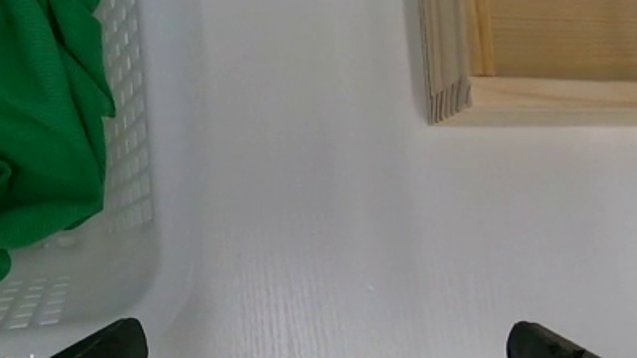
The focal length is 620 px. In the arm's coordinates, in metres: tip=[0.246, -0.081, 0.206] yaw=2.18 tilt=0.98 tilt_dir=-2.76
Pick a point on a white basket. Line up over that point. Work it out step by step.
White basket: pixel (136, 179)
Spot straight below the gripper: (218, 311)
Error right in the picture ~ -0.045 m
Error up in the picture ~ 0.054 m
Picture right, in the arm's axes = (cos(yaw), sin(yaw)) = (cos(2.18), sin(2.18)) = (-0.572, 0.820)
Picture up, in the arm's axes = (-sin(yaw), cos(yaw)) = (-0.820, -0.572)
Move = error right * picture right + error up * picture up = -0.045 * (-0.572, 0.820) + 0.054 * (-0.820, -0.572) = (-0.019, -0.068) m
Target = tip + move = (0.246, -0.081) + (-0.019, -0.068) = (0.227, -0.149) m
Distance to move = sqrt((-0.019)**2 + (-0.068)**2) = 0.071 m
Already lined up (within 0.02 m)? 0.071 >= 0.02, so no
